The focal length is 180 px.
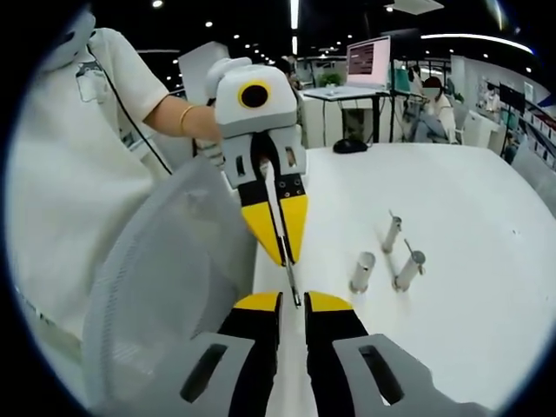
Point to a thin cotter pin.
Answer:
(291,278)

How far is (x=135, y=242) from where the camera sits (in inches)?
6.22

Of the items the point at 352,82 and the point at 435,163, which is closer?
the point at 435,163

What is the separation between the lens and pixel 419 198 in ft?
1.03

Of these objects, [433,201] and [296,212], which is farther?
[433,201]

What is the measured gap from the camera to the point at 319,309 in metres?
0.08

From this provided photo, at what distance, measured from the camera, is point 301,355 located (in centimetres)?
15.9

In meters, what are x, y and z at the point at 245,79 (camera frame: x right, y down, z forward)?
(-0.034, -0.107, 0.119)

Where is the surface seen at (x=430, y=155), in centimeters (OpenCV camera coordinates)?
(47.7, -18.9, 45.6)

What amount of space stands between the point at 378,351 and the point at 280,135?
175mm

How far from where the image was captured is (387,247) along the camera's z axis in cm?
23.6

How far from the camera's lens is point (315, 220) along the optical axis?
0.32 meters

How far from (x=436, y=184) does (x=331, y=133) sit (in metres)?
1.83

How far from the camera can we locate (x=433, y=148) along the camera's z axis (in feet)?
1.60

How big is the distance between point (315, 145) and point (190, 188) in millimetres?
2141

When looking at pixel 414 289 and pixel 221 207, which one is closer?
pixel 414 289

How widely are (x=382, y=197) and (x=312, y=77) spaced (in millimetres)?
4727

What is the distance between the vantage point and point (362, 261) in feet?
0.57
